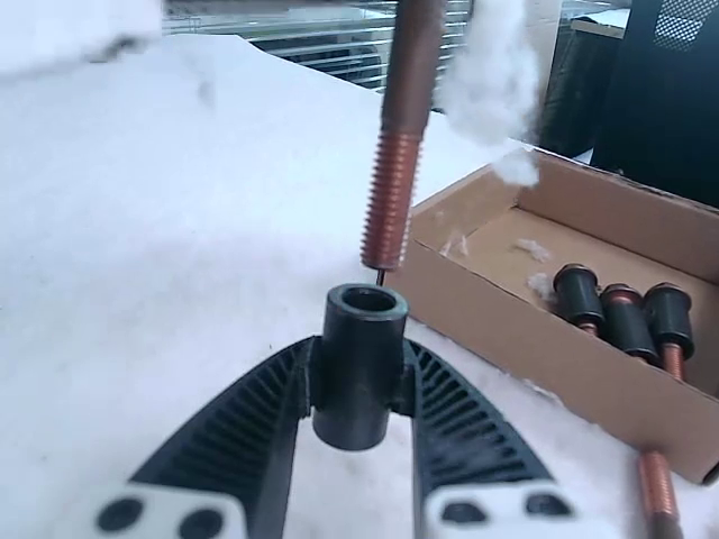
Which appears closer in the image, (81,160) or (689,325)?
(689,325)

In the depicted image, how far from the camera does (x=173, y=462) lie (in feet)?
0.279

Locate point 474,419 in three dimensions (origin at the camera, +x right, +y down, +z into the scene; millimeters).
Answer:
(21, 30, 101)

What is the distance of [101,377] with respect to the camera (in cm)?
19.6

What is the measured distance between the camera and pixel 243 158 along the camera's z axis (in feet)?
1.214

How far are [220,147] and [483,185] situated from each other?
0.658 ft

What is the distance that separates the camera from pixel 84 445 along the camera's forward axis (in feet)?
0.564

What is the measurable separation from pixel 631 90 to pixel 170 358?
24.04 inches

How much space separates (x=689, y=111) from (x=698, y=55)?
60mm

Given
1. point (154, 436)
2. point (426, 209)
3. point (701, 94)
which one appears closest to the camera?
point (154, 436)

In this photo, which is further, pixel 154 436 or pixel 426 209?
pixel 426 209

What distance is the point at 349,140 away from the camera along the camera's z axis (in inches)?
16.62

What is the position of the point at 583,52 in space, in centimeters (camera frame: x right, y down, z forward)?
(65.0, -66.1, 154.4)

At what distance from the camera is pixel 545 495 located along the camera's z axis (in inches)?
3.14

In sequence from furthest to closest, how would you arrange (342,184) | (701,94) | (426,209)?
(701,94)
(342,184)
(426,209)

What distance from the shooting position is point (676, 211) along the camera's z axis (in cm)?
29.9

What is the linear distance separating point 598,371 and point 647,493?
44mm

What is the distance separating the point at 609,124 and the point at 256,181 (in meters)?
0.508

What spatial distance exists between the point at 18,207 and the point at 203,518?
0.932ft

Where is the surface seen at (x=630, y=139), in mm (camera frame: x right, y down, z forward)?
(326, -162, 633)

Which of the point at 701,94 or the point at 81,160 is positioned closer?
the point at 81,160

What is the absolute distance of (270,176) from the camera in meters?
0.352

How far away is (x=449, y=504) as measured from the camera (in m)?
0.077
